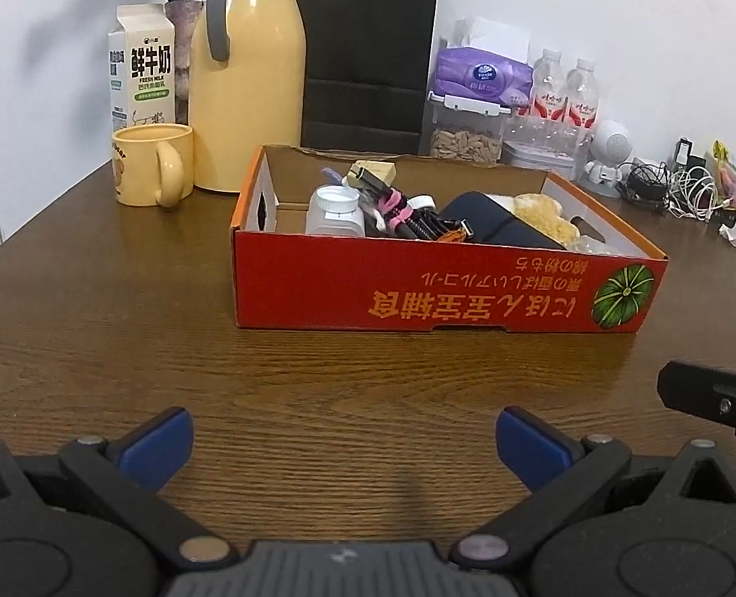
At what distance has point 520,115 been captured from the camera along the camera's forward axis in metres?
0.70

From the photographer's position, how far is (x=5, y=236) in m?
0.78

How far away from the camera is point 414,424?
251 millimetres

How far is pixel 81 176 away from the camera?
0.74 meters

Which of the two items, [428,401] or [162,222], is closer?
[428,401]

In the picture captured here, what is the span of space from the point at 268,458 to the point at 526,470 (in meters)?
0.14

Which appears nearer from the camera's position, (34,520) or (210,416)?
(34,520)

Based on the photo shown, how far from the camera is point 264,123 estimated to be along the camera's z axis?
1.637ft

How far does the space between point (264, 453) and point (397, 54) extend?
55.6 centimetres

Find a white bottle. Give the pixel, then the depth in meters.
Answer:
(335, 212), 0.321 meters

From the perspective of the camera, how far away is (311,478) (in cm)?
21.3

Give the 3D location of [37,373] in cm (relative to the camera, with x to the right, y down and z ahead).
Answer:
(-20.3, 4.7, 23.9)

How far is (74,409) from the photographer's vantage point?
0.731 feet

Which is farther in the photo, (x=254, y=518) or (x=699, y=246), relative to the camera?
(x=699, y=246)

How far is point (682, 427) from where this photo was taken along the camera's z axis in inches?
10.28

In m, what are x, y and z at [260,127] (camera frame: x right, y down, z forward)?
(-0.118, -0.191, 0.497)

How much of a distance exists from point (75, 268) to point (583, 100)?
2.519ft

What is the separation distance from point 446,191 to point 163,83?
1.287 ft

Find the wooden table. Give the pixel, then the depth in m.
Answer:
[94, 327], 0.288 m
